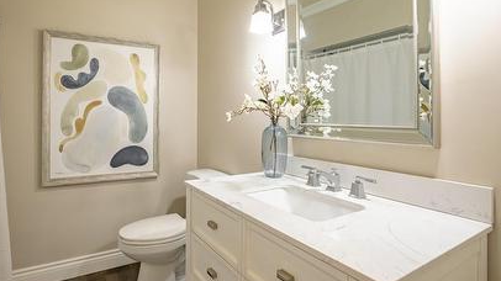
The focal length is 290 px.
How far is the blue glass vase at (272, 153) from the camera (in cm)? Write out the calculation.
Edge pixels: (274, 123), (274, 177)
Actual size ≈ 27.6 cm
Size in pixels = 177 − 123 = 54 px
Distance from the camera = focal length × actual size ÷ size in pixels = 290 × 27.6 ÷ 54 = 148.2 cm
